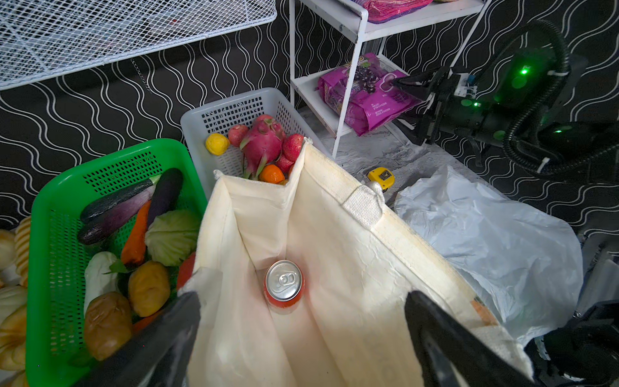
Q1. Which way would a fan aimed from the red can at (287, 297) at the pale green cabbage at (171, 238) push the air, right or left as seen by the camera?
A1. left

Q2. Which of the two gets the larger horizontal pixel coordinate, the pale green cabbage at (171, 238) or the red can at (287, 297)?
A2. the red can

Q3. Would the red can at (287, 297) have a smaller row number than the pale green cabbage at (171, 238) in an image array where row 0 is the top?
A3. no

